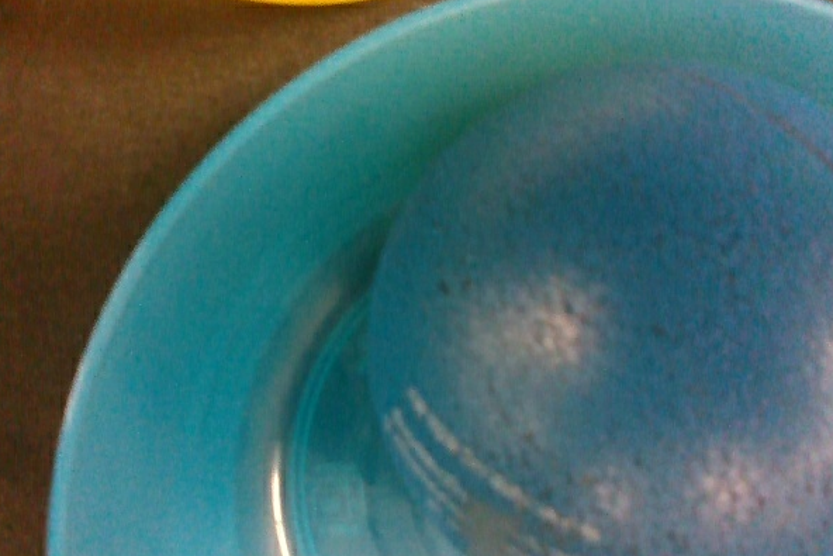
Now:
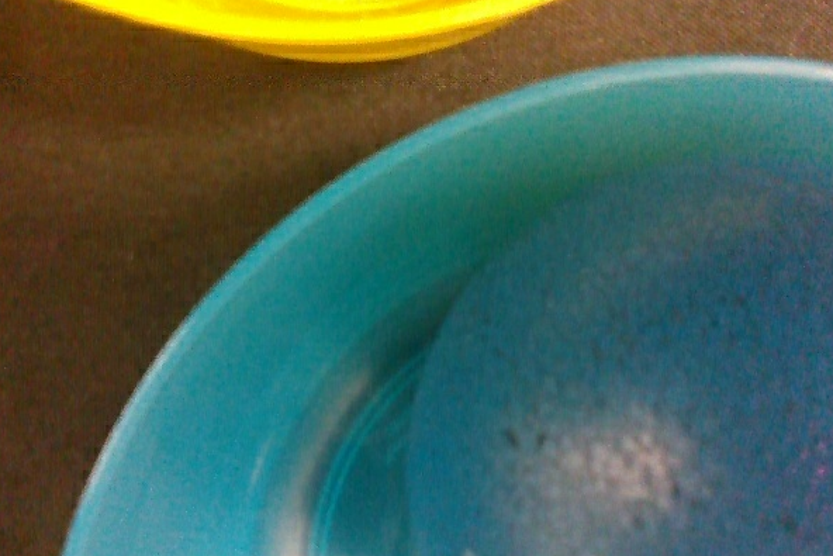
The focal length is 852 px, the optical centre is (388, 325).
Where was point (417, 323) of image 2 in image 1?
[383, 242]
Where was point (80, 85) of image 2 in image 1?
[77, 34]
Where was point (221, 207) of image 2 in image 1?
[206, 143]
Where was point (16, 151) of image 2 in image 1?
[20, 95]
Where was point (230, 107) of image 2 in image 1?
[212, 52]
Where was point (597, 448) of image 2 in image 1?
[507, 283]
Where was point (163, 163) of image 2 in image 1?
[153, 104]
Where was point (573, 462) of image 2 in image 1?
[489, 297]
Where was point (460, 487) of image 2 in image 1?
[404, 337]
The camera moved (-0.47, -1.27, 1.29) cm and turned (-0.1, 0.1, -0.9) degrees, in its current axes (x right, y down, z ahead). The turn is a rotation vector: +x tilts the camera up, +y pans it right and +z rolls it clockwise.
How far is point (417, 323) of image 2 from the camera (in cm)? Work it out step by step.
Same point in image 1: (383, 242)
Lens distortion: small
Without the rotation = (383, 242) rotated by (0.1, -0.1, 0.9) degrees = (383, 240)
Shift in y = 240 - 323 = -83 px
Pixels from centre = 240 - 325 = -85 px
Depth = (focal length · move down - pixels from centre · move ahead) / shift = (852 · (-1.27) - (-85) · 1.29) / (-83) = (-1082.04 - (-109.65)) / (-83) = -972.39 / (-83) = 11.7 cm
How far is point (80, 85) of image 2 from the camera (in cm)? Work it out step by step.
Same point in image 1: (77, 34)
Lens distortion: small
Without the rotation = (77, 34) rotated by (0.1, -0.1, 0.9) degrees = (80, 27)
Shift in y = 27 - 85 = -58 px
Pixels from centre = 27 - 325 = -298 px
Depth = (focal length · move down - pixels from centre · move ahead) / shift = (852 · (-1.27) - (-298) · 1.29) / (-58) = (-1082.04 - (-384.42)) / (-58) = -697.62 / (-58) = 12.0 cm
